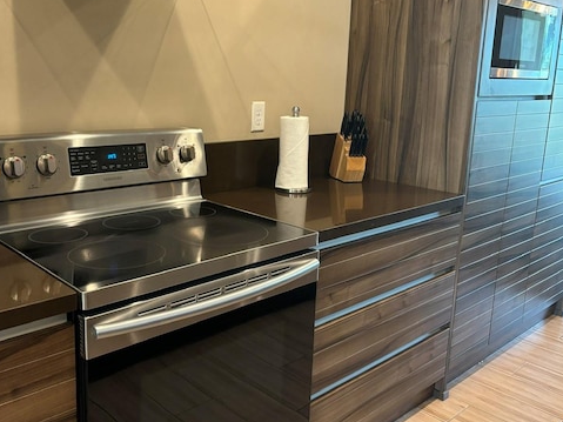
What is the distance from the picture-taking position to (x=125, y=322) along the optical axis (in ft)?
3.62

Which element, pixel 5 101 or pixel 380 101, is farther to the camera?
pixel 380 101

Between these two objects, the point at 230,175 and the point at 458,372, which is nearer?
the point at 230,175

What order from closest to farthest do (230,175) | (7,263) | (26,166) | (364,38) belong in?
1. (7,263)
2. (26,166)
3. (230,175)
4. (364,38)

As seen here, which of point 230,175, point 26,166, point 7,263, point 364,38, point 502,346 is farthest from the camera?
point 502,346

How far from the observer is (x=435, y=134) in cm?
223

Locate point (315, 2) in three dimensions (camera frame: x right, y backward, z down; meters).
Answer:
(0.14, -2.26, -0.83)

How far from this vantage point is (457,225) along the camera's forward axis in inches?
85.5

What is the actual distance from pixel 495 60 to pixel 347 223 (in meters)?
1.01

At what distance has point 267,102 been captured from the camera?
218cm

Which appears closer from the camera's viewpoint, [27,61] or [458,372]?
[27,61]

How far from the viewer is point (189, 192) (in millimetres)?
1835

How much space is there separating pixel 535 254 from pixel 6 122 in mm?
2451

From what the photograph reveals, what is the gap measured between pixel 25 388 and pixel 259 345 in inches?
23.4

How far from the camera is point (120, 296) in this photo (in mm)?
1099

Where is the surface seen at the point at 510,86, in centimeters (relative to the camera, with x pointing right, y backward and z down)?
(91, -230, -50)

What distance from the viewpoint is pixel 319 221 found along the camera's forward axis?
166 centimetres

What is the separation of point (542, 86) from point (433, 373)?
1.32m

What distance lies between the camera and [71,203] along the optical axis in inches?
61.0

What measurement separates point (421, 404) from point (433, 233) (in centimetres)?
76

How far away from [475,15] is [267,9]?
2.47 ft

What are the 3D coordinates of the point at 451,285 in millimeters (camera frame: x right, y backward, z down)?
(647, -2232, 280)

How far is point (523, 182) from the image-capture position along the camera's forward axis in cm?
259
